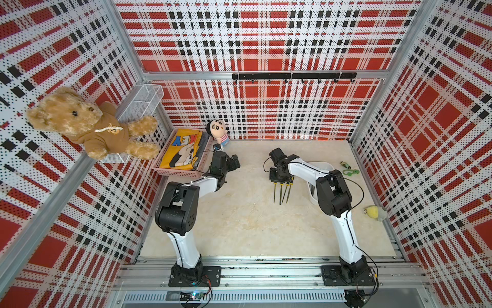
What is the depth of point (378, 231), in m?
0.875
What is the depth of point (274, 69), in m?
0.909
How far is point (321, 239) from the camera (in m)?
0.851
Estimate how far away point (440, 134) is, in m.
0.680
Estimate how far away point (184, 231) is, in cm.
50.7
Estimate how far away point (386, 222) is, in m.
0.920
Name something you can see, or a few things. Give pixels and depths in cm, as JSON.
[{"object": "pink perforated basket", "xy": [183, 172], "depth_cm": 102.1}, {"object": "aluminium front rail", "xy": [273, 270], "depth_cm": 77.5}, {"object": "yellow plush ball", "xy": [372, 211], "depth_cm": 87.7}, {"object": "yellow printed folded cloth", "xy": [182, 152], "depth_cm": 108.7}, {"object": "cartoon boy plush doll", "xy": [216, 127], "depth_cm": 110.6}]
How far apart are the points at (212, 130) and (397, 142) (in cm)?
95.8
